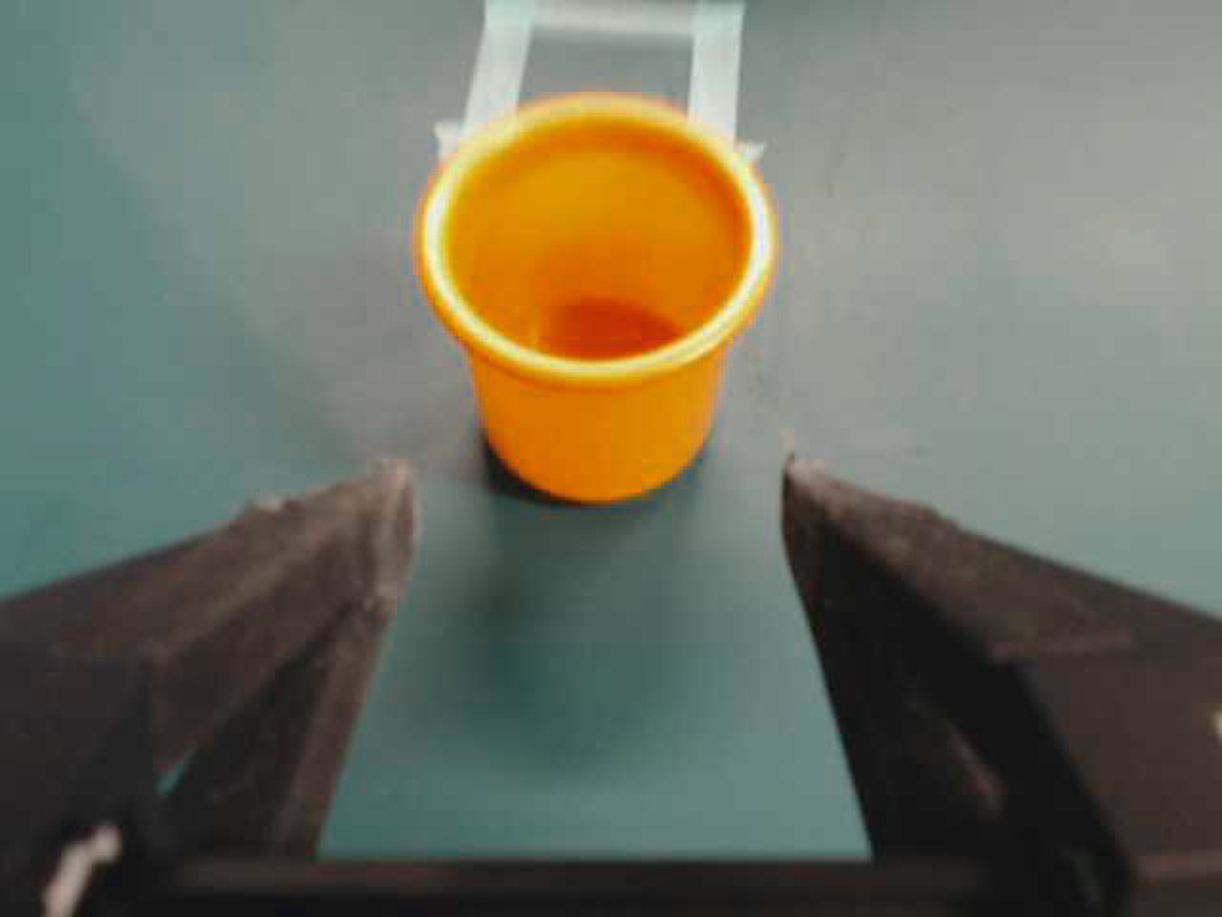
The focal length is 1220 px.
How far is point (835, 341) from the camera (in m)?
0.248
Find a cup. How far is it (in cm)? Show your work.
Location: (596, 239)
Edge pixels: (538, 104), (688, 463)
Size in pixels = √((688 − 538)² + (463 − 104)²) = 389 px
Actual size ≈ 7.0 cm
Depth = focal length × actual size / size in pixels = 1220 × 7.0 / 389 = 22.0 cm
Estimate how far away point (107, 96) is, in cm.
28.5
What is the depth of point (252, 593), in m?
0.098
